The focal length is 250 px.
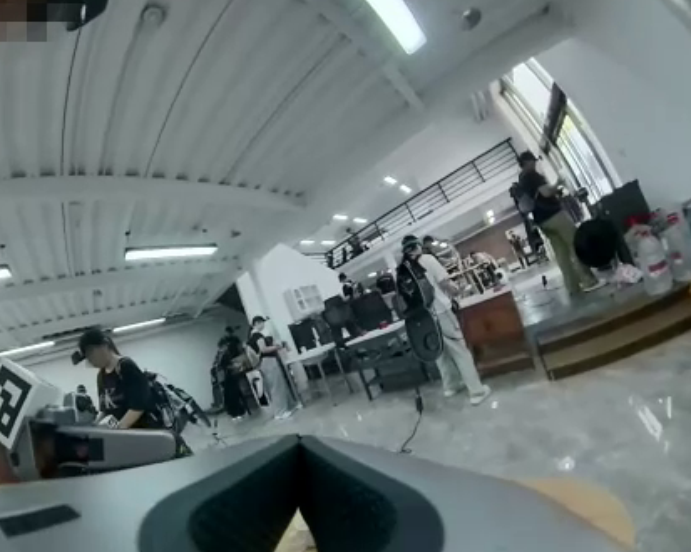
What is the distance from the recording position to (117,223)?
204.5 centimetres

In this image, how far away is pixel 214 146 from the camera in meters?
1.997

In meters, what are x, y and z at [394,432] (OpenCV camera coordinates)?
(0.470, 1.351, 1.978)

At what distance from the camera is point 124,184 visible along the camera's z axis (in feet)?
5.356

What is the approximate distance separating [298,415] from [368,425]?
1.437 metres

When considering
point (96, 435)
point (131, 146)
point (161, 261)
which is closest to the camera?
point (96, 435)

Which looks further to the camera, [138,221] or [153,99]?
[138,221]

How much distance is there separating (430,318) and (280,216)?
2.687m

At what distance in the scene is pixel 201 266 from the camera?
12.247 ft

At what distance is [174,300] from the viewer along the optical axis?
4.060 m

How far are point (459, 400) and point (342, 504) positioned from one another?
2.530m

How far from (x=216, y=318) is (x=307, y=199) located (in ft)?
9.919

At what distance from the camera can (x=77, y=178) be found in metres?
1.294

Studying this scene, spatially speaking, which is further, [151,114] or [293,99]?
[293,99]

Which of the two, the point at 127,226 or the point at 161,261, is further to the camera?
the point at 161,261

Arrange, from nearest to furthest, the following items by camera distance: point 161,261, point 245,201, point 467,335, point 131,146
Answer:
point 131,146 → point 467,335 → point 245,201 → point 161,261

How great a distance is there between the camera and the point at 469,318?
2329 millimetres

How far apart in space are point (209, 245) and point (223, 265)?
1.204 metres

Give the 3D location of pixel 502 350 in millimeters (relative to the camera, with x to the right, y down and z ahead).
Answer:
(1542, 675, 2248)

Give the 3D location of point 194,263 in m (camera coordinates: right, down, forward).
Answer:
(-2.421, -0.252, 3.635)

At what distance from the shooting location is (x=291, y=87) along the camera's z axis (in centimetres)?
183.1

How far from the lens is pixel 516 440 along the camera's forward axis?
49.17 inches

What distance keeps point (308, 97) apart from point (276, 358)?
3.245 meters
